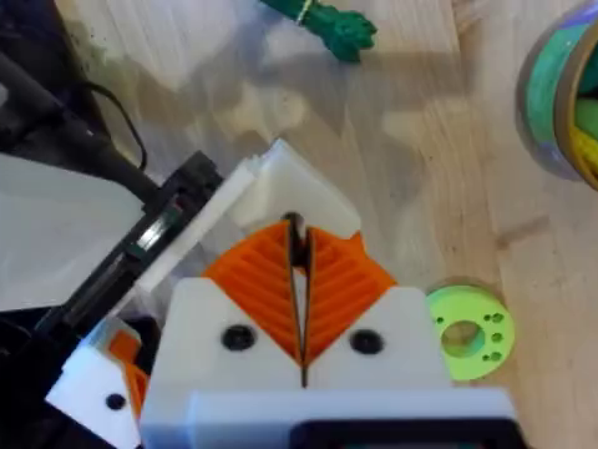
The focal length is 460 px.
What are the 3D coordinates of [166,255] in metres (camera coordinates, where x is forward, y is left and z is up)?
(0.195, 0.057, -0.013)

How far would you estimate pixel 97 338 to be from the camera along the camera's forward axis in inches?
9.01

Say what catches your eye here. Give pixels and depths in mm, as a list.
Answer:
- bucket (551,101): 284 mm
- lime-green disc (465,331): 415 mm
- vegetable (327,23): 320 mm

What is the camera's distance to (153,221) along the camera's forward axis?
18.9 centimetres

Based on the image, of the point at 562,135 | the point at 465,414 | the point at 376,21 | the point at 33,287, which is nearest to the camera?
the point at 465,414

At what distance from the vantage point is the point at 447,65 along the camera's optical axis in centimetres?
34.8

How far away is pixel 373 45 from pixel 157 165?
7.83 inches

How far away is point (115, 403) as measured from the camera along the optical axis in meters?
0.238

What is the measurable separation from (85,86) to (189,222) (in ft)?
0.777

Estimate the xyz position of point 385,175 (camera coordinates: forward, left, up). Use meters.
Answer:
(0.377, -0.072, 0.041)

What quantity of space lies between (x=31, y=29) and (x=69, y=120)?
0.203 meters

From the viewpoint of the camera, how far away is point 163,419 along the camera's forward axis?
0.360ft

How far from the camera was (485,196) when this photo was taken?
37.9 cm

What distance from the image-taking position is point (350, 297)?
0.164m

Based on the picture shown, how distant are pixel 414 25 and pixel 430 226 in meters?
0.161

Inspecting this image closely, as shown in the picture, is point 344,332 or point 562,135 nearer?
point 344,332

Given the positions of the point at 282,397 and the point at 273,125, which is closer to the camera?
the point at 282,397

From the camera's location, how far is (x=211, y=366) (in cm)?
12.6
